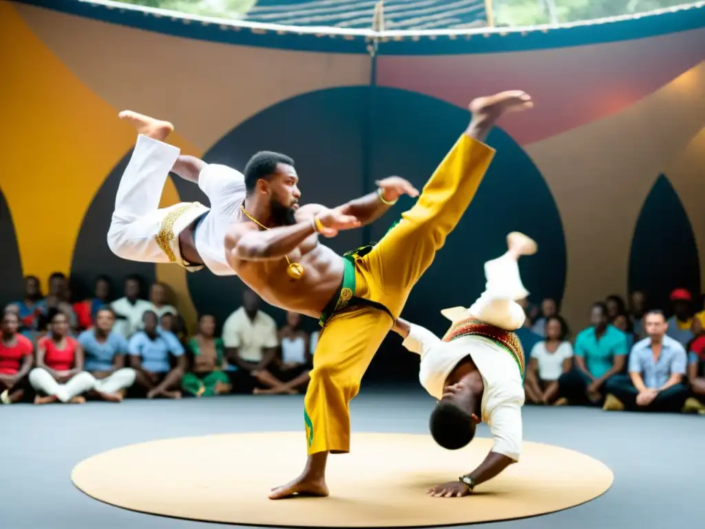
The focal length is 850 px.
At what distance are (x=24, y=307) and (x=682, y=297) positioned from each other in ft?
19.6

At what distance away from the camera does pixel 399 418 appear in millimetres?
6355

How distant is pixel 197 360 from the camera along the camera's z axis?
7.88 metres

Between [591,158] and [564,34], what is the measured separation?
4.08 feet

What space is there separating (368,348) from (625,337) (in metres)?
4.14

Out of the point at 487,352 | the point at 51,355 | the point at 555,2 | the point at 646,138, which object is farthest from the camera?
the point at 555,2

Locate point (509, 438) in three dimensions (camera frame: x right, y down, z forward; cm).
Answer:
(65, 72, 349)

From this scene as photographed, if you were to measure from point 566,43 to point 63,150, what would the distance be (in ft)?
16.4

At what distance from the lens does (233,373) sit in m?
7.93

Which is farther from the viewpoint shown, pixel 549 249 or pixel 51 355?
pixel 549 249

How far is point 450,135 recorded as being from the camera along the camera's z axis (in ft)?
28.3

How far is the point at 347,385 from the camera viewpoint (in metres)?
3.53

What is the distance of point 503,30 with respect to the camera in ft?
26.3

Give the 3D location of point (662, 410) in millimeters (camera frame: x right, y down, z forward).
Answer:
(2429, 1146, 6621)

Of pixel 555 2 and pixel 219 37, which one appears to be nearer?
pixel 219 37

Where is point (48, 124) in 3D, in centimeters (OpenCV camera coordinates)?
(-294, -136, 819)

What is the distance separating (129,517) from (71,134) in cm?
584

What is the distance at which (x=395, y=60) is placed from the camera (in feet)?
27.4

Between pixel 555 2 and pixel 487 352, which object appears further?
pixel 555 2

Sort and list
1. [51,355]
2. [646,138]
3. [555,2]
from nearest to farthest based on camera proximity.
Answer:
1. [51,355]
2. [646,138]
3. [555,2]

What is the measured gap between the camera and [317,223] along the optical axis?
3094 mm

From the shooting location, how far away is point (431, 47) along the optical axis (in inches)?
328

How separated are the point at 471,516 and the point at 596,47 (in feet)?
20.0
